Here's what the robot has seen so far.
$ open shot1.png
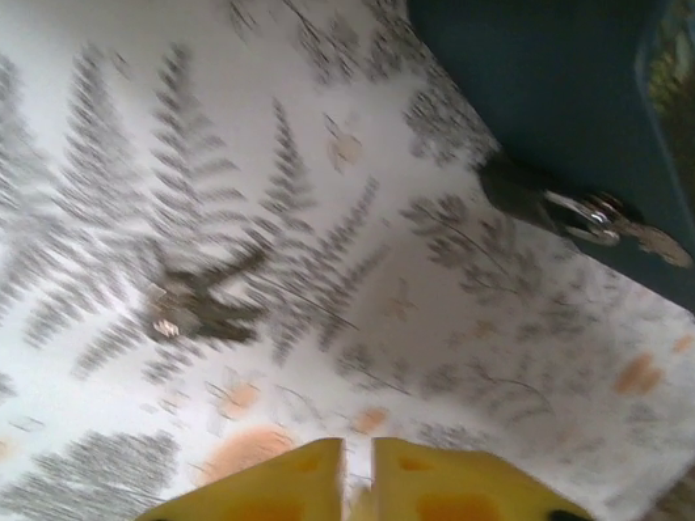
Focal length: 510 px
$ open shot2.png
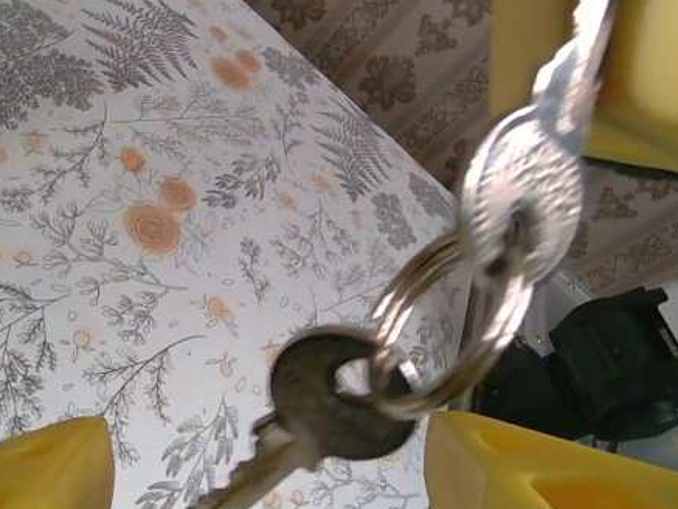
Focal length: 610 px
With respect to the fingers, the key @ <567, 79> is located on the right.
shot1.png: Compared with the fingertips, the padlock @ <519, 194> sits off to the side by 0.057 meters to the right.
